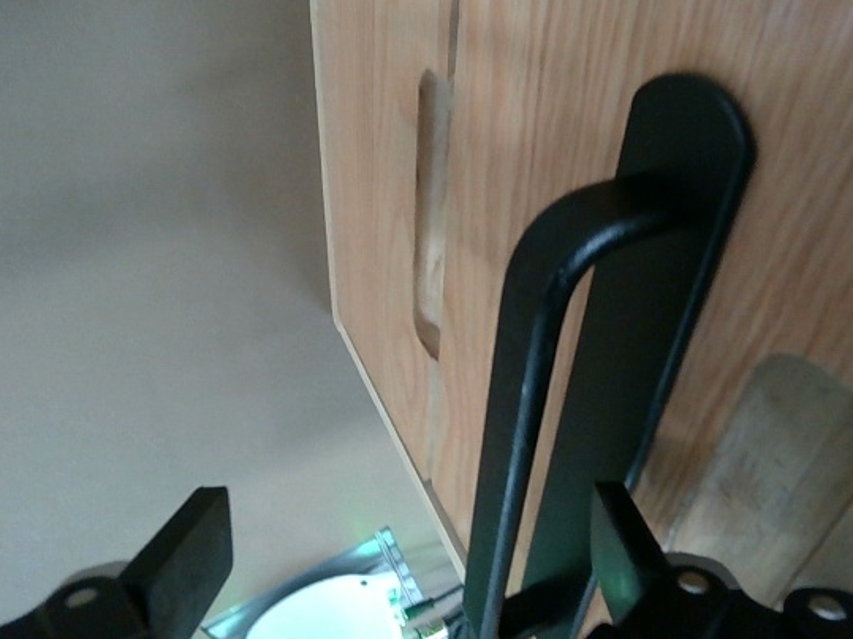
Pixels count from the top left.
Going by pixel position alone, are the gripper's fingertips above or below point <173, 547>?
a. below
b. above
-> b. above
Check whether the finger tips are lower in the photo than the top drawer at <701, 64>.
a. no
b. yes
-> b. yes
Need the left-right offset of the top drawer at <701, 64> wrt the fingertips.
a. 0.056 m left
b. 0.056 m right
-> b. 0.056 m right
